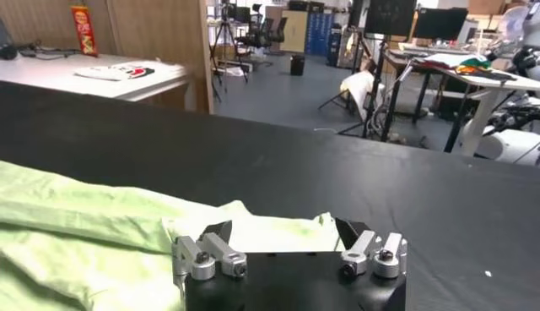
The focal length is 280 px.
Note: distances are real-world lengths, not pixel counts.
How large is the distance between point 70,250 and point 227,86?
4011 mm

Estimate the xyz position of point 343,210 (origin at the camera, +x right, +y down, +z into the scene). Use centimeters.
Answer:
(9.7, 6.8, 37.4)

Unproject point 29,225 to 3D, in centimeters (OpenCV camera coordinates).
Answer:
(-26.1, 7.0, 29.6)

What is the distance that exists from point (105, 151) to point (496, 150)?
9.045 ft

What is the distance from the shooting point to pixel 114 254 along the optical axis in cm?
27.5

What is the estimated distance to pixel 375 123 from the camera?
2.41 meters

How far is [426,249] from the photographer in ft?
1.04

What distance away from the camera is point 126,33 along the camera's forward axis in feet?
4.76

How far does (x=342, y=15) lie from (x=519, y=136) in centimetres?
576.9

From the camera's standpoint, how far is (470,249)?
12.61 inches

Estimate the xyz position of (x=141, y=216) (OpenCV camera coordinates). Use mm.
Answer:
(-138, 60, 293)

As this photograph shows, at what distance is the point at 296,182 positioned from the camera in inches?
16.81

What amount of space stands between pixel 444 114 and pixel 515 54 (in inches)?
52.43

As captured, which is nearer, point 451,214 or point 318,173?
point 451,214

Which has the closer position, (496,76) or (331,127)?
(496,76)

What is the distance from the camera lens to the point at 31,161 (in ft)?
1.46

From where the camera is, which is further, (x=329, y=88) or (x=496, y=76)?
(x=329, y=88)

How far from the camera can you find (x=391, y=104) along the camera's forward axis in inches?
80.96

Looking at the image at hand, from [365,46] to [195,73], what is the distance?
289.9 cm

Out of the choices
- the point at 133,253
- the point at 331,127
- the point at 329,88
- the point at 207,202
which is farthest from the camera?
the point at 329,88

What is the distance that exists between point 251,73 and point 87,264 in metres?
4.97

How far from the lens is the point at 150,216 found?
308 millimetres

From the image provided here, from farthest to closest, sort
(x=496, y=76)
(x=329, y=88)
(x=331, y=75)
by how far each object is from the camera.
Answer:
1. (x=331, y=75)
2. (x=329, y=88)
3. (x=496, y=76)
